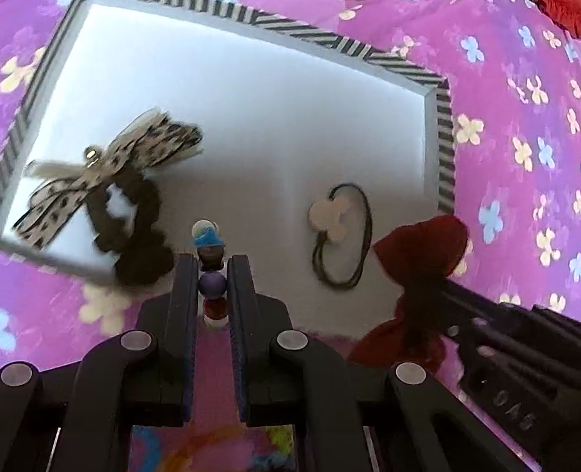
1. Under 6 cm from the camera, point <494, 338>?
no
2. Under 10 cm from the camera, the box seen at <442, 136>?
no
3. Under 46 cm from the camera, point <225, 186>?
yes
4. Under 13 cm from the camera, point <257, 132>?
no
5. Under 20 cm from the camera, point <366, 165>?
no
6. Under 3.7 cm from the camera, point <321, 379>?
no
